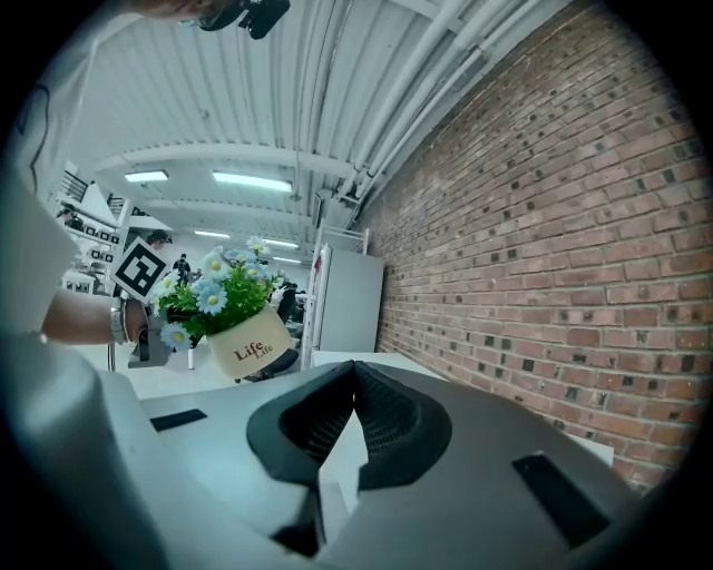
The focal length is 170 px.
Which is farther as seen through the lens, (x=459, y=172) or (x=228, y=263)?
(x=459, y=172)

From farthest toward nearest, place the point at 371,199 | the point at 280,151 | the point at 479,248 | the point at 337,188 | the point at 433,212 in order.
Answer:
1. the point at 337,188
2. the point at 371,199
3. the point at 280,151
4. the point at 433,212
5. the point at 479,248

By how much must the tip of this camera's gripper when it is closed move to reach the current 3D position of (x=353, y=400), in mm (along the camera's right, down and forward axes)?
(6, 26, -6)

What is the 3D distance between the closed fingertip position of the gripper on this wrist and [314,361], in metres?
0.836

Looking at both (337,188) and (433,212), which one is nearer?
(433,212)

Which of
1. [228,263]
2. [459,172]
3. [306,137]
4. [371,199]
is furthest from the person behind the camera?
[371,199]

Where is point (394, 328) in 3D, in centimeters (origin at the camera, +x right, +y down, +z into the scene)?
(31.1, 36.9, 129.2)

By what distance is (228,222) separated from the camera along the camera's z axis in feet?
11.820

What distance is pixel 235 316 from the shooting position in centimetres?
20.4

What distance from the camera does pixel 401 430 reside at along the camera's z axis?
6.0 centimetres

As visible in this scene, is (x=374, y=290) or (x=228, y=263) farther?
(x=374, y=290)

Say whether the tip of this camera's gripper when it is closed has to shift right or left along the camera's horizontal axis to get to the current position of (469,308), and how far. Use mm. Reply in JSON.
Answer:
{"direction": "right", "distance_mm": 537}

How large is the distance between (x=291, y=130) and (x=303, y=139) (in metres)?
0.181

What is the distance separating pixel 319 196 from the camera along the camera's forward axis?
245.6cm

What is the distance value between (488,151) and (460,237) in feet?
1.588

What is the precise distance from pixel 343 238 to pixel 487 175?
1.652 m

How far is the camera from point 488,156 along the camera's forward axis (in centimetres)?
59.4

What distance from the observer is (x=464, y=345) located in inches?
26.87

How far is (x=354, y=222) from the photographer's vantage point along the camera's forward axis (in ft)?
9.602

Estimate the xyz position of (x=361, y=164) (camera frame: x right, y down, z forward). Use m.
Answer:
(0.060, -1.239, 1.547)

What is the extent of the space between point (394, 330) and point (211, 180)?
12.943 ft

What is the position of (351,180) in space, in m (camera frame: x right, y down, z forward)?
(-0.051, -1.219, 1.836)

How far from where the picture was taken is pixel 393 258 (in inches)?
58.04

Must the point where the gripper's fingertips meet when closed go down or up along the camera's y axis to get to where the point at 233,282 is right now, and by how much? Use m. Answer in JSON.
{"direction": "up", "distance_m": 0.054}

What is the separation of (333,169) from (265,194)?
5.788 feet

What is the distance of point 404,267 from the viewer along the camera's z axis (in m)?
1.285

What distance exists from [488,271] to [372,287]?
93.8 centimetres
